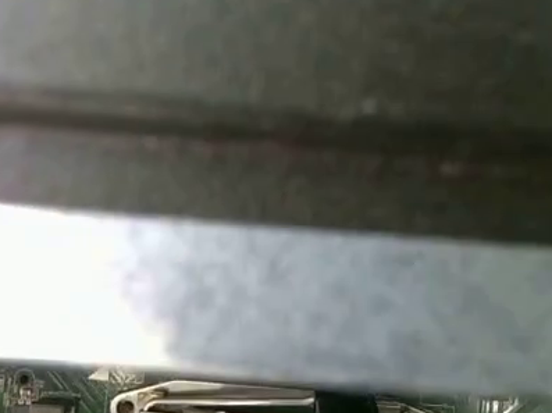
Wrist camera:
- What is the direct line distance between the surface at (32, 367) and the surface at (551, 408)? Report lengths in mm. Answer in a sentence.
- In the real scene, the surface at (32, 367) and the surface at (551, 408) are separated by 161 mm, point to point.
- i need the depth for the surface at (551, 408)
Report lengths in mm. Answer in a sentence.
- The z-distance from the camera to the surface at (551, 408) is 168 mm.
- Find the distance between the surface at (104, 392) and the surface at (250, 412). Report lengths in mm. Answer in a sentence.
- As the crow flies, the surface at (104, 392) to the surface at (250, 412) is 45 mm.
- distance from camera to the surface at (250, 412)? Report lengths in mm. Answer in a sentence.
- The range from the camera to the surface at (250, 412) is 169 mm.
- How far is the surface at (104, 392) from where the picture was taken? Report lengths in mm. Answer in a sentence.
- Measured from the camera, the surface at (104, 392) is 173 mm away.
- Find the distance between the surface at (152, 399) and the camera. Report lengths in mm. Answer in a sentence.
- The distance between the lens and the surface at (152, 399) is 170 mm.
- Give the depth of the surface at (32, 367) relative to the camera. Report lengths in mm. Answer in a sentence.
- Looking through the camera, the surface at (32, 367) is about 176 mm away.
